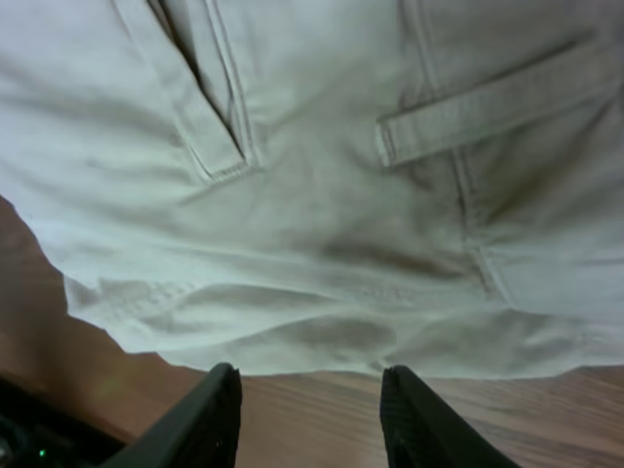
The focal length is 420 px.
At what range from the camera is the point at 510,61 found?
136 mm

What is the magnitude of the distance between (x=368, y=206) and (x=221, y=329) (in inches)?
4.03

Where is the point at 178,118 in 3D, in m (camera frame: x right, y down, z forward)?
(-0.057, -0.049, 0.179)

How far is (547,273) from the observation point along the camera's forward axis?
0.154 metres

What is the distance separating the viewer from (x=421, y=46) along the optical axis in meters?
0.143

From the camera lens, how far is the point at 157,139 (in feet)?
0.609

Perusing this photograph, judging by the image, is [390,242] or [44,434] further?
[44,434]

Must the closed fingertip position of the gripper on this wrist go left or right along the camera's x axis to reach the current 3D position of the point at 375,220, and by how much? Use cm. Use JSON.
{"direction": "right", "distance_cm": 2.7}

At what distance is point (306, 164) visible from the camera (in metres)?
0.174

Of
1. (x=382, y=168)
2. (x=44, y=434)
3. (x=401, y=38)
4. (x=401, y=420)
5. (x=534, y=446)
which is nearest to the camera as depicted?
(x=401, y=420)

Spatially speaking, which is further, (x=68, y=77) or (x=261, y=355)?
(x=261, y=355)

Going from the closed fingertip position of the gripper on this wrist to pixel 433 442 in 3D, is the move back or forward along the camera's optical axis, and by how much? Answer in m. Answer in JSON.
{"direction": "back", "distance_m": 0.035}

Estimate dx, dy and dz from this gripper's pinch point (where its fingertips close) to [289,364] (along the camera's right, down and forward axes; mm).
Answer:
(-11, 35, 131)

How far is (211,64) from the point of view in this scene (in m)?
0.165

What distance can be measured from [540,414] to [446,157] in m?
0.129

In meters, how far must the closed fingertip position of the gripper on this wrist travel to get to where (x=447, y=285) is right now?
0.097

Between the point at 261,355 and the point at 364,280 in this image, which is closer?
the point at 364,280

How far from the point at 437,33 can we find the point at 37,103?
0.583 feet

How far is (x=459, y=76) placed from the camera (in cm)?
14.2

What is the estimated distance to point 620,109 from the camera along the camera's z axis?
0.131 m

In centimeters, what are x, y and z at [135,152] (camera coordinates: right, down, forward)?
(-8.0, -3.7, 19.1)

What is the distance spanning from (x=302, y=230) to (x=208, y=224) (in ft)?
0.148

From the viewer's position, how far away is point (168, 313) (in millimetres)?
225

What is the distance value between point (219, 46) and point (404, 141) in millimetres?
80

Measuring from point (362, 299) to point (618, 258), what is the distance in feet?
0.314

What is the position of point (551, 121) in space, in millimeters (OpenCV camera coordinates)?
(80, -37, 139)

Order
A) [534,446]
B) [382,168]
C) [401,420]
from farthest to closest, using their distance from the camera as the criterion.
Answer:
[534,446] > [382,168] > [401,420]
